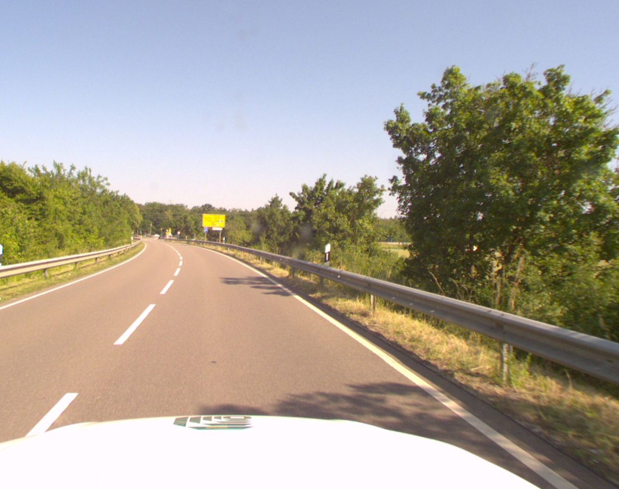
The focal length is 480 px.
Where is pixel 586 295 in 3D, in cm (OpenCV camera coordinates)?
(375, 71, 781)

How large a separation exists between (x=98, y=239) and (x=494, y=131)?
32.7 m

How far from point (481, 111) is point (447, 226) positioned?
8.87ft

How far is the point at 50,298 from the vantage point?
35.5 feet

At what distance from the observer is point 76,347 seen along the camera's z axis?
6051 millimetres

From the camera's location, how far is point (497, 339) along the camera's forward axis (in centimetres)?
553

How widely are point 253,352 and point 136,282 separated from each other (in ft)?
32.9

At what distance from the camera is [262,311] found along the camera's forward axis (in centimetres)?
941

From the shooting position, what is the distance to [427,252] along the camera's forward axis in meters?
12.9

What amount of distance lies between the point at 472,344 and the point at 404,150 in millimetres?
8081

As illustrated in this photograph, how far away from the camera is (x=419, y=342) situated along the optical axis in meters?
6.99

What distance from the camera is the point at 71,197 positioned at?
30.9m

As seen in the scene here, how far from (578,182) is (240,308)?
266 inches

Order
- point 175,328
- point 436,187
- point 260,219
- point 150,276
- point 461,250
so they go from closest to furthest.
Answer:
point 175,328
point 461,250
point 436,187
point 150,276
point 260,219

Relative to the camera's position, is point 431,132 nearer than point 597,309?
No

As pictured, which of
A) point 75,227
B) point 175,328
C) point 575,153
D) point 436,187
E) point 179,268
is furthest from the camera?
point 75,227

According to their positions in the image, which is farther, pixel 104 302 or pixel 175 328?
pixel 104 302

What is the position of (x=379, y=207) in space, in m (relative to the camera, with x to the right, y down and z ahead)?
(3.26, -1.89, 25.88)

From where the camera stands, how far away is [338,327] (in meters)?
8.03

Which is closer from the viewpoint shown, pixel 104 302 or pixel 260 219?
pixel 104 302

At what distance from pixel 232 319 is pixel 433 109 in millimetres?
7611

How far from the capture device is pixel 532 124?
10.4 metres

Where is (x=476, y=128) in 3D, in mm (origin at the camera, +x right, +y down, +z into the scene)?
(3587, -2600, 11897)
